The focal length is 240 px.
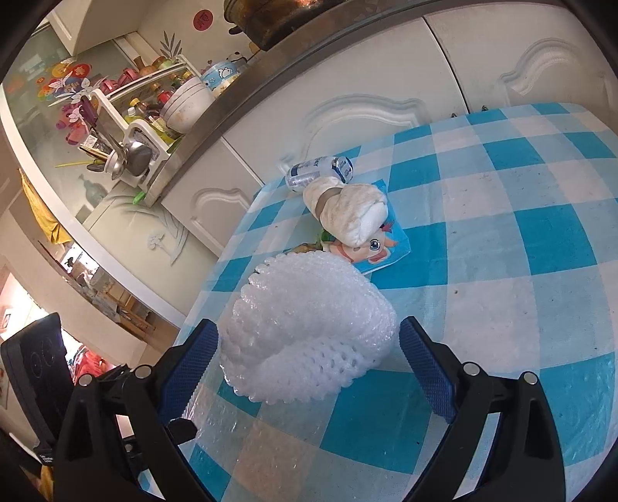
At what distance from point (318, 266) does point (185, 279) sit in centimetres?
81.4

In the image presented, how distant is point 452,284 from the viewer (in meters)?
0.128

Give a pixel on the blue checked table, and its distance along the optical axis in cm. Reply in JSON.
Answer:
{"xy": [502, 270], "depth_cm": 10.9}

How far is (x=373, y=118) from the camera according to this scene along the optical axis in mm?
308

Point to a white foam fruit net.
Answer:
(309, 328)

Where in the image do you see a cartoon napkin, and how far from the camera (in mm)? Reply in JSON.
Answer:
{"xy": [381, 247], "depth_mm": 163}

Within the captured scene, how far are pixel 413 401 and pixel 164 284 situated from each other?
2.744 feet

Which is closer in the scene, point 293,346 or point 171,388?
point 171,388

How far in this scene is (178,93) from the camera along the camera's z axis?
0.359m

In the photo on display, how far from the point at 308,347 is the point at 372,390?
4.7cm

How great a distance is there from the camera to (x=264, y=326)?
103 mm

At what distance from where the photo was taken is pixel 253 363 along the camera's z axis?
0.108 metres

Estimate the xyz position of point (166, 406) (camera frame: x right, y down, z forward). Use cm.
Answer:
(-4.9, 5.2, 5.8)

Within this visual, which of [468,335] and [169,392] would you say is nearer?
[169,392]

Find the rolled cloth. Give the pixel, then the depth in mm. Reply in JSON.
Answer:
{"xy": [352, 214], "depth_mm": 156}

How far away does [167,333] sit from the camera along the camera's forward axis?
6.097 ft

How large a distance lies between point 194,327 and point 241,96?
0.351 m

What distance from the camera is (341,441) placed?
102 millimetres

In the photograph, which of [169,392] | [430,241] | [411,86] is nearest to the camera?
[169,392]

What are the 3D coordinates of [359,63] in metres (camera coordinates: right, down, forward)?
(0.068, -0.266, 0.245)

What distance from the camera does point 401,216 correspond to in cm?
19.2
